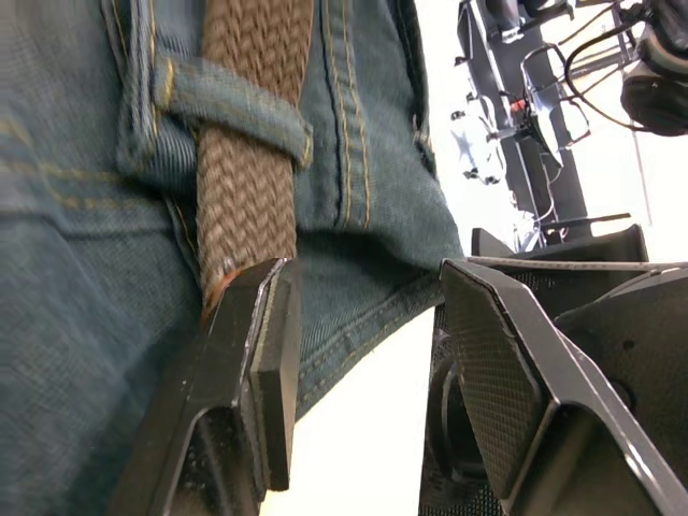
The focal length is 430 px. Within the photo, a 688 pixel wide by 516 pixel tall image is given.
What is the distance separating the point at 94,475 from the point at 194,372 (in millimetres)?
27

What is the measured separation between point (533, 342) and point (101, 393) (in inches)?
2.78

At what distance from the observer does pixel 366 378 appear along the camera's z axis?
14.2cm

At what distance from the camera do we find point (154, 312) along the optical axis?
0.088m

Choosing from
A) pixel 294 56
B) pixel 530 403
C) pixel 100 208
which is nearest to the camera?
pixel 530 403

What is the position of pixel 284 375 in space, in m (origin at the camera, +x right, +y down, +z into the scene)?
(-0.009, 0.019, 0.066)

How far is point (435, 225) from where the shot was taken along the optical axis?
0.159m

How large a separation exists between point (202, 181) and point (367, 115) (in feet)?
0.259

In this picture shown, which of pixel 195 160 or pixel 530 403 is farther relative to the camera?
pixel 195 160

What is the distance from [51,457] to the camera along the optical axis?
63 millimetres

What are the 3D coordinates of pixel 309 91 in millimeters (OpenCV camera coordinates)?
(-9, -51, 134)

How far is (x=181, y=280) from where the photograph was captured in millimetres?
94

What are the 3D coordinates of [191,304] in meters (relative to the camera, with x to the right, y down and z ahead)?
(-0.033, 0.011, 0.095)

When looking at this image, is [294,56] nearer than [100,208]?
No

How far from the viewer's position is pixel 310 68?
137 mm

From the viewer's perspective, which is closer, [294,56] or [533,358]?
[533,358]

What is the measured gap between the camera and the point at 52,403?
64 mm

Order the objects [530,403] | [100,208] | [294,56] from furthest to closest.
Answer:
[294,56] > [100,208] > [530,403]

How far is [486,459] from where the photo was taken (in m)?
0.076

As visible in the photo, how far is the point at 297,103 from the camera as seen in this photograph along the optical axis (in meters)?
0.120

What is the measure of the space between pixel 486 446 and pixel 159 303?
0.231ft

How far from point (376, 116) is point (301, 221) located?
0.061 m
